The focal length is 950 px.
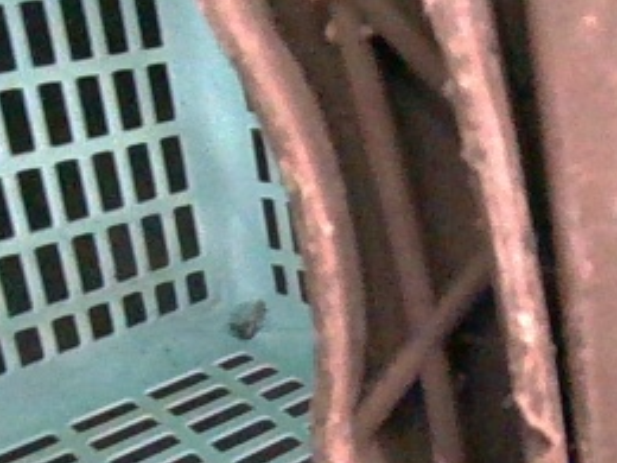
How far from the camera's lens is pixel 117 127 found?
0.363 m

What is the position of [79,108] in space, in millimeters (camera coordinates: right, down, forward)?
(-80, -44, 354)

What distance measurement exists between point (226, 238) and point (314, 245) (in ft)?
1.044

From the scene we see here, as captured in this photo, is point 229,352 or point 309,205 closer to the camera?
point 309,205

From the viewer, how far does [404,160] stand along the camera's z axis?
7.5cm

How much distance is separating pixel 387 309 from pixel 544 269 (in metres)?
0.014

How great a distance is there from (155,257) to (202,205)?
0.091 ft

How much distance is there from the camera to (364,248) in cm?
7.6

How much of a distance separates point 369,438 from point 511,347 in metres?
0.015

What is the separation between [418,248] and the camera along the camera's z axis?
0.074 metres

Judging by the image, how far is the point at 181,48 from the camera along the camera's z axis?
1.220ft

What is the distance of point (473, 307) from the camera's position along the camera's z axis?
0.073 meters

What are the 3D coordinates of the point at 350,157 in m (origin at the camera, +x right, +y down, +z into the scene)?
(0.003, -0.006, 0.076)

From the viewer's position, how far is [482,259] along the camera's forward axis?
2.81 inches

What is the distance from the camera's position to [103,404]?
0.366 meters

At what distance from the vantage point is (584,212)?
65 millimetres

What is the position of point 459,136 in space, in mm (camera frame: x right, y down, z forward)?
(12, -7, 71)

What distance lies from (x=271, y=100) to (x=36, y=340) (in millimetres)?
299

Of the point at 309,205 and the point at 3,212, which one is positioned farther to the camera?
the point at 3,212

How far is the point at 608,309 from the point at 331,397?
0.073 feet
